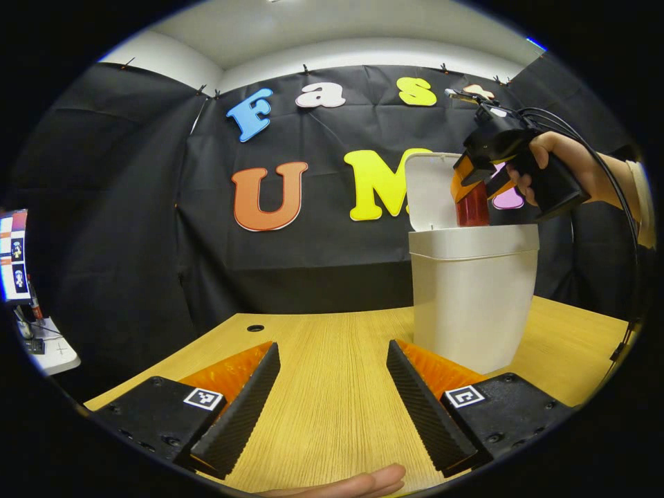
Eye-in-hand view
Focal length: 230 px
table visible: Y.
